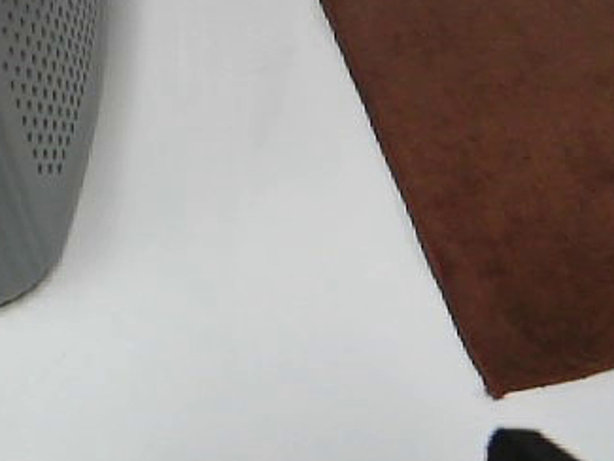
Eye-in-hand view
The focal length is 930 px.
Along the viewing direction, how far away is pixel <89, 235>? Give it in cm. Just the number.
48.9

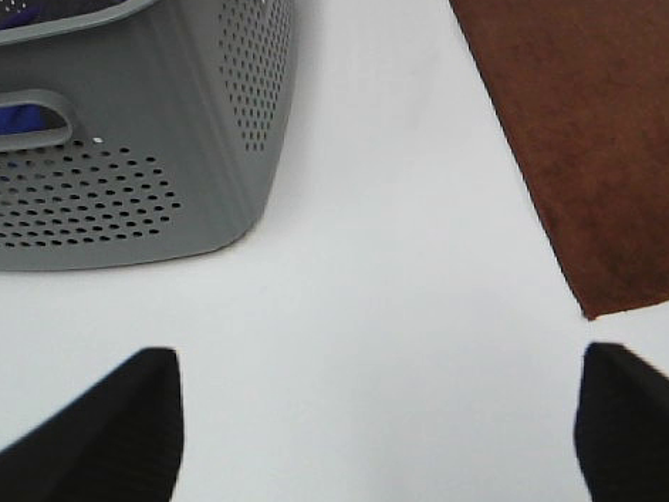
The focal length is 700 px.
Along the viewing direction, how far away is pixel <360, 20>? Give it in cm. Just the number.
61.5

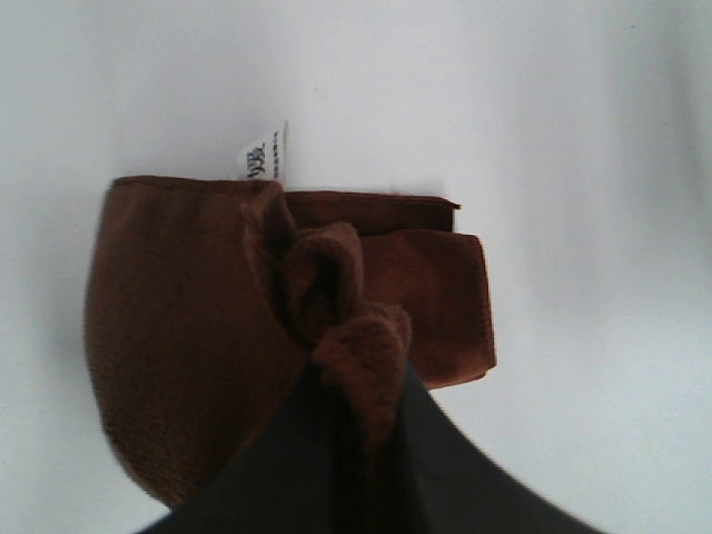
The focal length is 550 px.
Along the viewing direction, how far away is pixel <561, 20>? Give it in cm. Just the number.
35.2

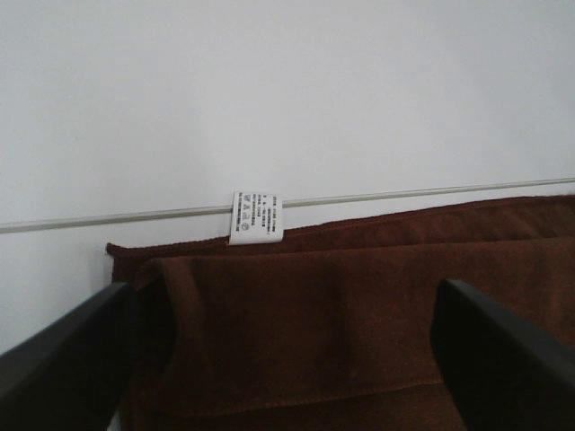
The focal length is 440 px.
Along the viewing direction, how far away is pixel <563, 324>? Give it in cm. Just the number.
26.6

